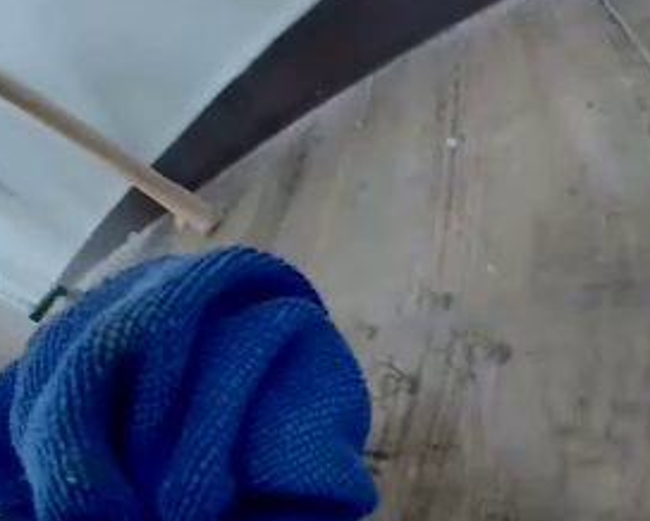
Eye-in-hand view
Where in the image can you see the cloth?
x=182, y=412
